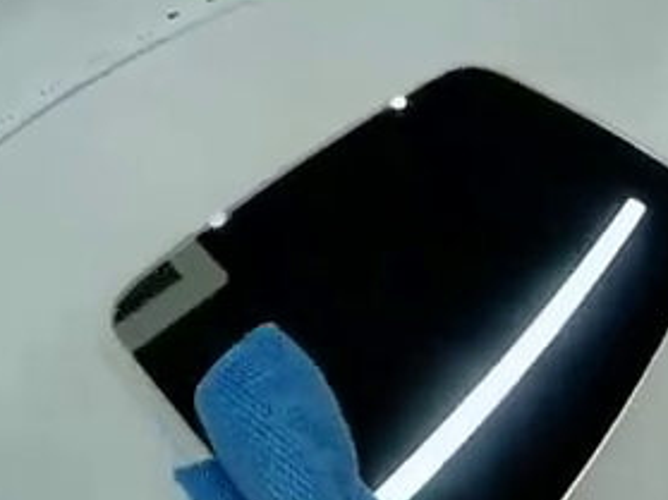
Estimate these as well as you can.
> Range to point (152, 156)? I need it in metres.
0.241 metres
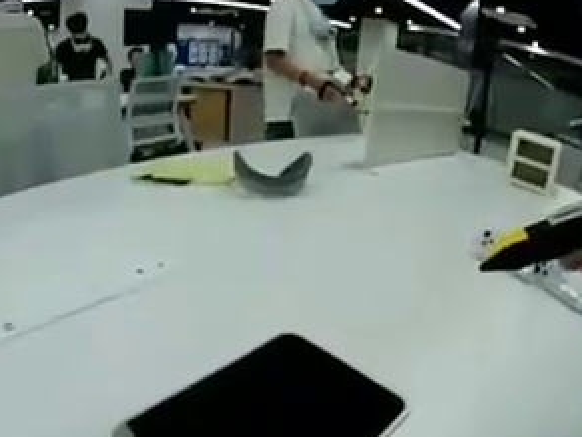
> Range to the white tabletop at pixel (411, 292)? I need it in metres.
0.560 metres
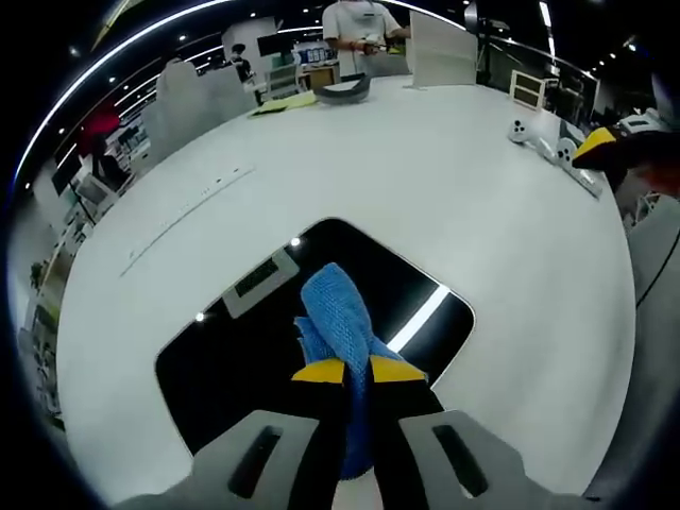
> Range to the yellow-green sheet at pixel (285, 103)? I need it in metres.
0.612 metres
